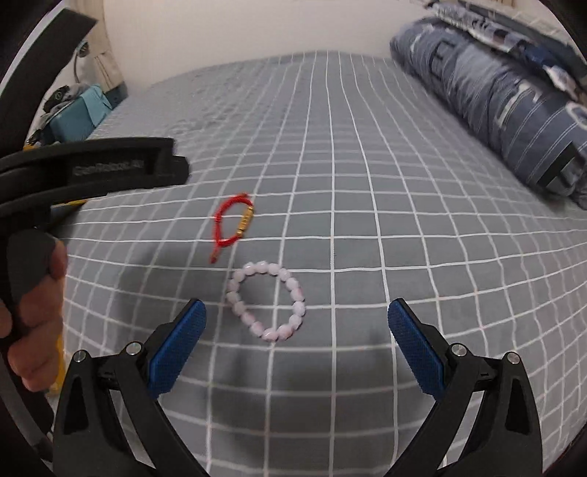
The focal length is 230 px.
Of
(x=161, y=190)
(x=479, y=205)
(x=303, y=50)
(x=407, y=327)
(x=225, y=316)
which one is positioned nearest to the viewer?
(x=407, y=327)

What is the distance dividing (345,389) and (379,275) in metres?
0.106

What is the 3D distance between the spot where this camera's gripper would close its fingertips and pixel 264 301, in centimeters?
7.0

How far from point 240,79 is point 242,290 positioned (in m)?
0.814

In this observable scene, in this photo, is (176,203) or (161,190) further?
(161,190)

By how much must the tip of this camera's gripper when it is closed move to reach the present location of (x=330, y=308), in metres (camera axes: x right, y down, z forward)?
(0.025, 0.022, 0.054)

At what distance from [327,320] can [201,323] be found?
107 millimetres

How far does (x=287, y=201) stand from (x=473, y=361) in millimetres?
243

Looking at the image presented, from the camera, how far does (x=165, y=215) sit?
10.54 inches

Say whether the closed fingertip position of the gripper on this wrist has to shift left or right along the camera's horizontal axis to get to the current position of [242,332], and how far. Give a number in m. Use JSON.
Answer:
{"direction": "left", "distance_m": 0.049}

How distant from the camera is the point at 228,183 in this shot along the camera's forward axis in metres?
0.301

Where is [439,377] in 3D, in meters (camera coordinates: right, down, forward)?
(0.048, 0.048, 0.056)

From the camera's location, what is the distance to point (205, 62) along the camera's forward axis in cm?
76.3

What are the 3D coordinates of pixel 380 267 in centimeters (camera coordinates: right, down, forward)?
(7.6, 2.7, 20.3)

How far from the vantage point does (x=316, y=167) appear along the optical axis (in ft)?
1.019

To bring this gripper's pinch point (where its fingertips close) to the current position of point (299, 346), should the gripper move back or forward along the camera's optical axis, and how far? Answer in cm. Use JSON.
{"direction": "forward", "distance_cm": 3.6}

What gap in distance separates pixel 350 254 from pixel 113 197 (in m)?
0.426

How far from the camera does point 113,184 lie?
0.068m

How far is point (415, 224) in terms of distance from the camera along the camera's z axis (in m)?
0.230

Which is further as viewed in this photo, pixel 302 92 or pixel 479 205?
pixel 302 92

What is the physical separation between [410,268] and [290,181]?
7.29 inches

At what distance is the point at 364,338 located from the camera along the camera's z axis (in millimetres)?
165

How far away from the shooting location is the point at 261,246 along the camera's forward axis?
22.6 cm

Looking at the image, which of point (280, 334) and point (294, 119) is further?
point (294, 119)

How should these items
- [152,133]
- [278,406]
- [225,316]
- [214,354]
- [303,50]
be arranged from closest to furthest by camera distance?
[278,406] < [214,354] < [225,316] < [152,133] < [303,50]

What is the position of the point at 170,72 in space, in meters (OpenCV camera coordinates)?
(-0.658, -0.848, 0.775)

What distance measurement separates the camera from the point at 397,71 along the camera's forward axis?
63.9 centimetres
